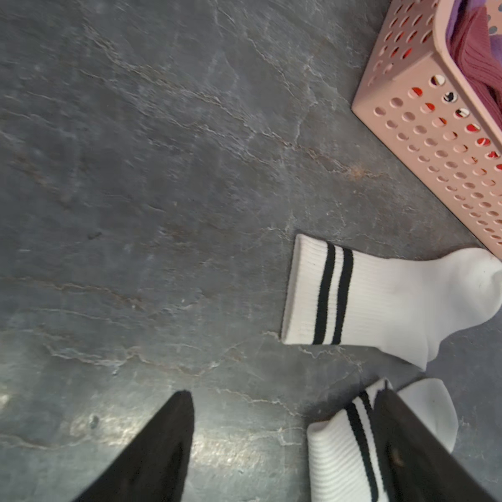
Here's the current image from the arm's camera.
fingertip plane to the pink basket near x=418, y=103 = 155 mm
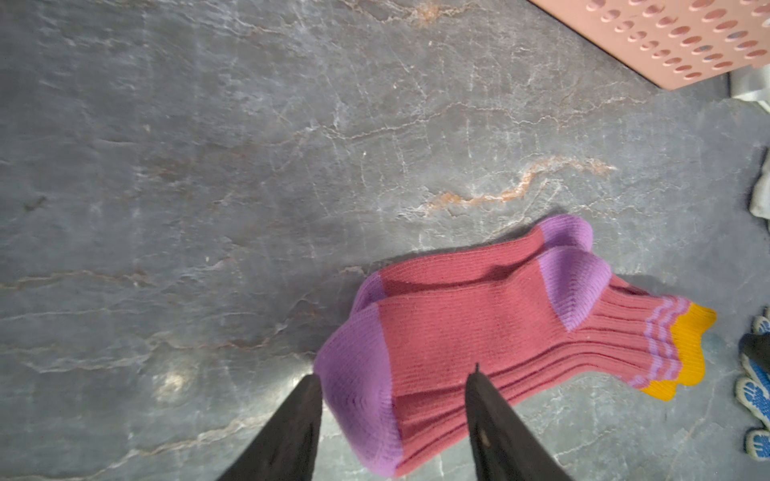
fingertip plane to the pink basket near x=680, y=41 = 157 mm
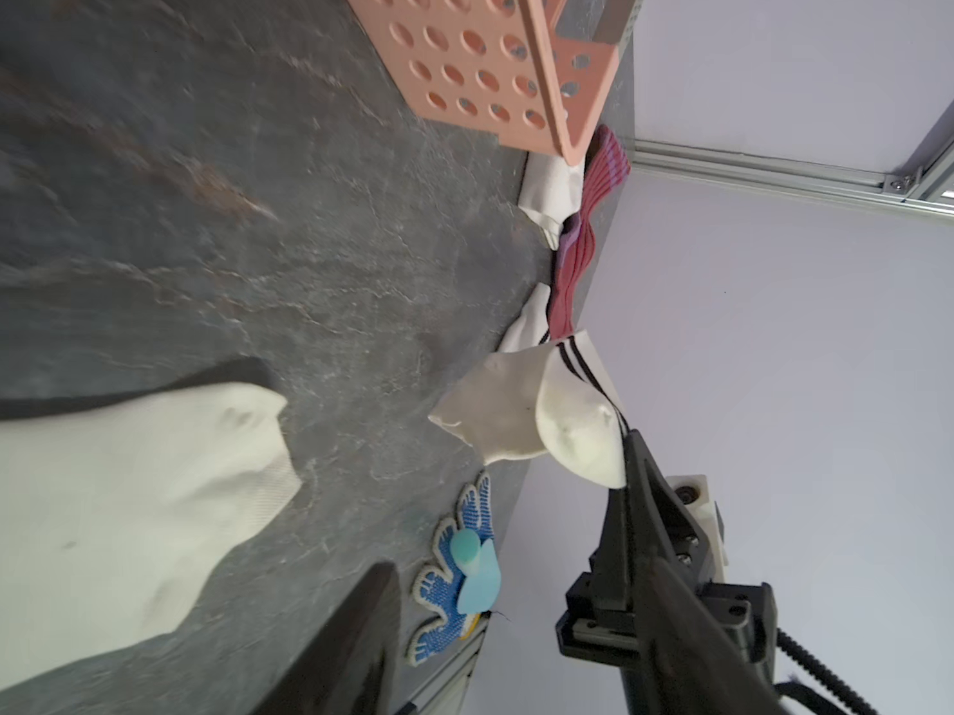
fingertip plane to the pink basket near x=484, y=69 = 119 mm
